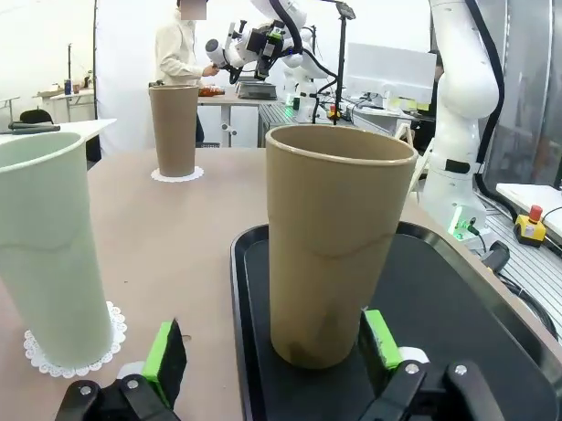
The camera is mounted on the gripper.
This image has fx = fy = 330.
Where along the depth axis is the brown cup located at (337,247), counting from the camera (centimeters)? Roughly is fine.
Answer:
17 cm.
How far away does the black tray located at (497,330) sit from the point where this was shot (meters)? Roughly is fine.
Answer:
Estimated at 0.26 m.
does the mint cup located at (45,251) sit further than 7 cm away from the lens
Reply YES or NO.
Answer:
YES
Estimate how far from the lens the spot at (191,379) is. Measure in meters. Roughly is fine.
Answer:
0.21 m or so.
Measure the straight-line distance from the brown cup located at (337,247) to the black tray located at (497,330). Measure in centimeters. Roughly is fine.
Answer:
Straight line: 22 cm.
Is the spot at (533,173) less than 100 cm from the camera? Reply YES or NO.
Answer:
NO
